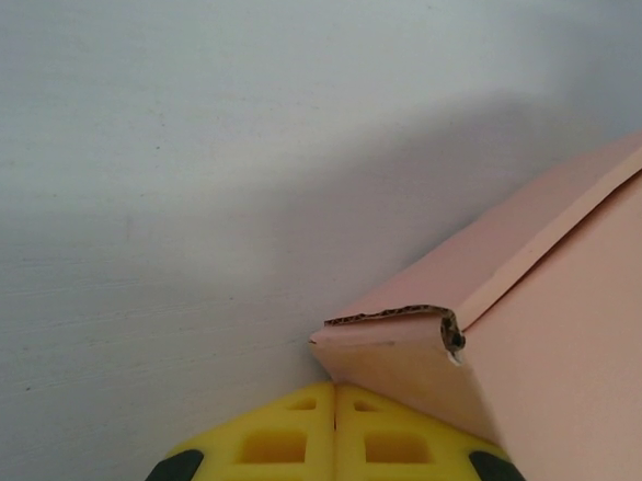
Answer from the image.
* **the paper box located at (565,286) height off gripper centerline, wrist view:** Up: 2.8 cm.
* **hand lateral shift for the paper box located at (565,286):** Right: 4.3 cm.
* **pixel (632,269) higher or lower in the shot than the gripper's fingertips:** Higher.
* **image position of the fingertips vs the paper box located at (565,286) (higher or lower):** Lower.
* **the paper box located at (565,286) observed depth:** 8.4 cm.
